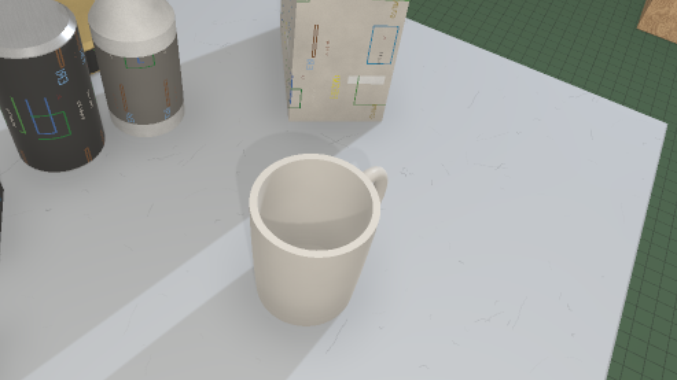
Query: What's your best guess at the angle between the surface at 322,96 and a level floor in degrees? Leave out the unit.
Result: 90
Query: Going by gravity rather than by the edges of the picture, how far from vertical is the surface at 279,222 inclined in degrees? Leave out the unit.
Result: 4
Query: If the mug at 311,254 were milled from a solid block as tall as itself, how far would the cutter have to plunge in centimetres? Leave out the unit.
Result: 9
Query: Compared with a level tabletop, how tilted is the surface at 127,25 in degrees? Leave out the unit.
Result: 57
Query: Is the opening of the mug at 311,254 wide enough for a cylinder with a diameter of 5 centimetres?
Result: yes
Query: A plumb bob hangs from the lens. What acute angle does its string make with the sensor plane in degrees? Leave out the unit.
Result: 50
